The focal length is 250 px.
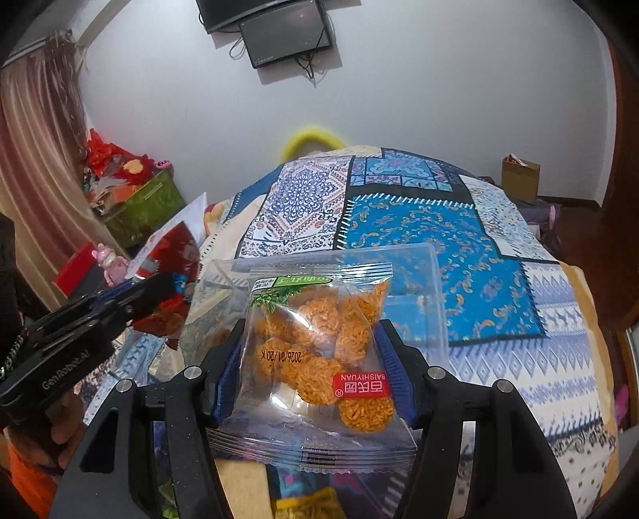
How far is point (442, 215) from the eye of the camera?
34.5 cm

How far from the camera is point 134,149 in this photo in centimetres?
131.8

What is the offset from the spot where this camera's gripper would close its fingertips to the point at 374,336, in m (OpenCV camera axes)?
(0.025, -0.006, -0.029)

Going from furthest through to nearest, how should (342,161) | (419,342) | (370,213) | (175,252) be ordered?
(342,161) → (370,213) → (419,342) → (175,252)

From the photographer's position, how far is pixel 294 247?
37.6 centimetres

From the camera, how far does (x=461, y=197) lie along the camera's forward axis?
0.364 m

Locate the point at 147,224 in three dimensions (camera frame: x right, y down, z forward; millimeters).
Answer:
(-1008, -251, 1252)

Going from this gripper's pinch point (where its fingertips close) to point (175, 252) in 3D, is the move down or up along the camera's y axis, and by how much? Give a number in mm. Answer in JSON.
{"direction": "up", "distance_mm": 45}

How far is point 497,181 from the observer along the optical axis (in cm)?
107.8

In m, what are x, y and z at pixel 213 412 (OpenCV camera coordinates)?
(-0.030, 0.044, 0.061)

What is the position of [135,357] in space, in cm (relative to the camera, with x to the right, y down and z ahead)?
(-31.8, 16.5, 33.8)

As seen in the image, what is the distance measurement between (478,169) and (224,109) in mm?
1447

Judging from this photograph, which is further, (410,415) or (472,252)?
(472,252)

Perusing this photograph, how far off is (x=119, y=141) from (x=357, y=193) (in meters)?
1.952

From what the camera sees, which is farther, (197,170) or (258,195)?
(197,170)

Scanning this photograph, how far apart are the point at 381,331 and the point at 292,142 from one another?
50.86 inches

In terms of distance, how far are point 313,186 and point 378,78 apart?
0.907 metres

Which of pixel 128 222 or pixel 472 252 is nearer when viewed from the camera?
pixel 472 252

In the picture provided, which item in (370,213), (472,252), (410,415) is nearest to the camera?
(410,415)

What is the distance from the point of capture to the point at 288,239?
402 millimetres

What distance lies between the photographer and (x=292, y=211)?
1.419ft

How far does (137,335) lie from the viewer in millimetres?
375

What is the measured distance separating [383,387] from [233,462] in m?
0.158

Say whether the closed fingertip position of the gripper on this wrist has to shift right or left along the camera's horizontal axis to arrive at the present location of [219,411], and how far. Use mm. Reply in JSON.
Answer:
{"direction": "left", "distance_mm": 30}

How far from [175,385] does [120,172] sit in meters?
1.736

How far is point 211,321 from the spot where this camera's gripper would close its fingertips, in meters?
0.257

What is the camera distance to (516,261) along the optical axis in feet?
0.795
